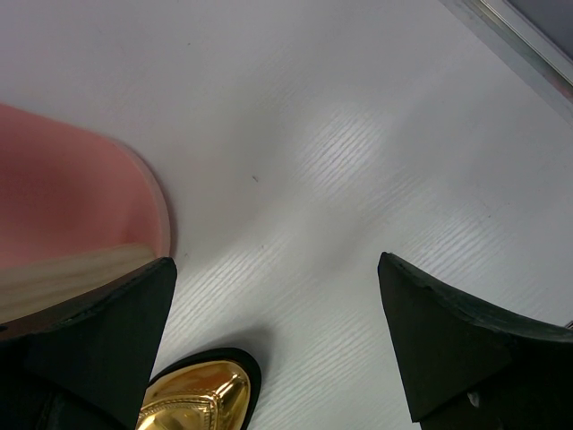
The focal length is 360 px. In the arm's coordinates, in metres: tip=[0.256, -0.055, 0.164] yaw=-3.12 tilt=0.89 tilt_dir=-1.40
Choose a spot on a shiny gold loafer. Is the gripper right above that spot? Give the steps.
Shiny gold loafer: pixel (208, 391)
Spot straight below the gripper: (315, 241)
Error right in the picture ~ -0.075 m
Error up in the picture ~ -0.107 m
Picture right, in the arm's axes = (cos(yaw), sin(yaw)) = (cos(-3.12), sin(-3.12)) = (-1.000, -0.022)
Picture up, in the arm's axes = (-sin(yaw), cos(yaw)) = (0.022, -1.000)
Move = error right * picture right + error up * picture up = -0.075 * (-1.000, -0.022) + (-0.107) * (0.022, -1.000) = (0.073, 0.109) m
Goal = tip + move = (0.256, -0.055) + (0.073, 0.109) = (0.329, 0.054) m
Length of the move = sqrt(0.073**2 + 0.109**2) = 0.131 m
Lined up (within 0.02 m)? 0.131 >= 0.02, so no
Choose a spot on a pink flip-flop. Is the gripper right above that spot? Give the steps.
Pink flip-flop: pixel (78, 193)
Spot straight below the gripper: (315, 241)
Error right in the picture ~ -0.202 m
Error up in the picture ~ 0.043 m
Picture right, in the arm's axes = (cos(yaw), sin(yaw)) = (cos(-3.12), sin(-3.12)) = (-1.000, -0.022)
Picture up, in the arm's axes = (-sin(yaw), cos(yaw)) = (0.022, -1.000)
Move = error right * picture right + error up * picture up = -0.202 * (-1.000, -0.022) + 0.043 * (0.022, -1.000) = (0.203, -0.039) m
Goal = tip + move = (0.256, -0.055) + (0.203, -0.039) = (0.459, -0.094) m
Length of the move = sqrt(0.203**2 + (-0.039)**2) = 0.207 m
Lined up (within 0.02 m)? 0.207 >= 0.02, so no
